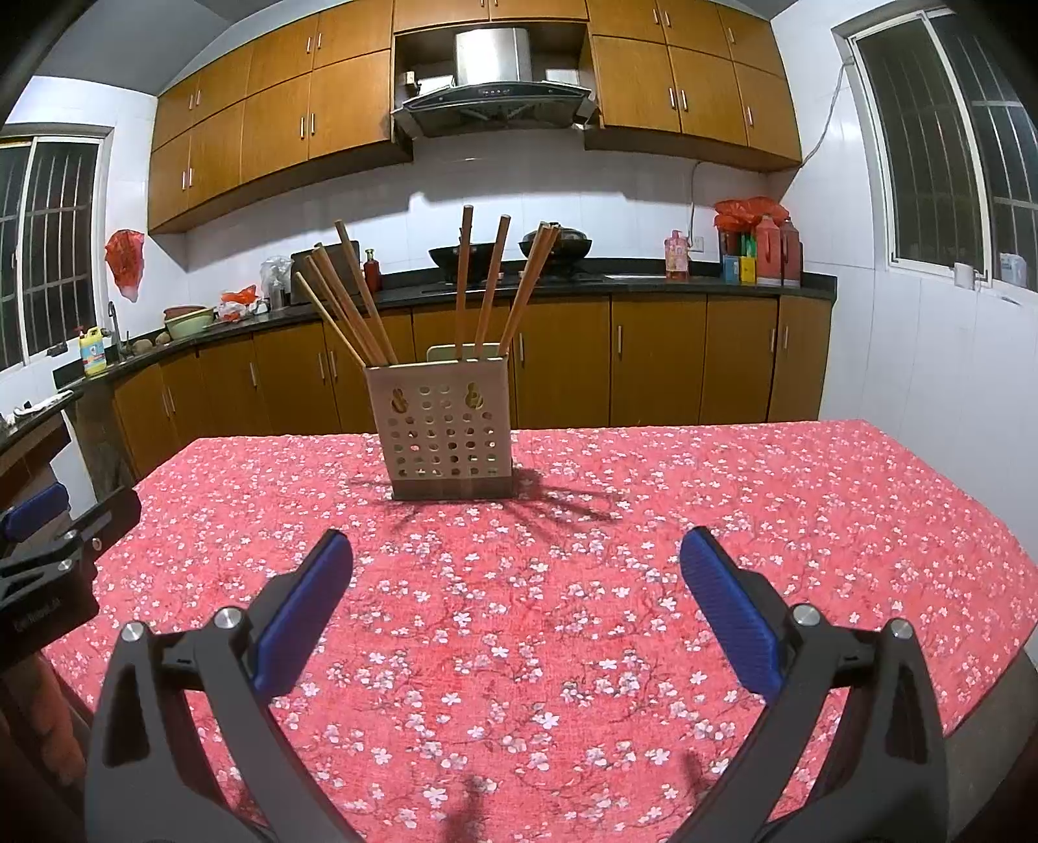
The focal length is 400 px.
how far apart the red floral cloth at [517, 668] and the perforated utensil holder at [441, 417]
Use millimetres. about 227 millimetres
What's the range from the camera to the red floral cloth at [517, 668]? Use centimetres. about 21.1 centimetres
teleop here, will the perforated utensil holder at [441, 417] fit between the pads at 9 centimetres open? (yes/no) no
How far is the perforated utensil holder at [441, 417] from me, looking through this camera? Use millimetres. about 361 millimetres
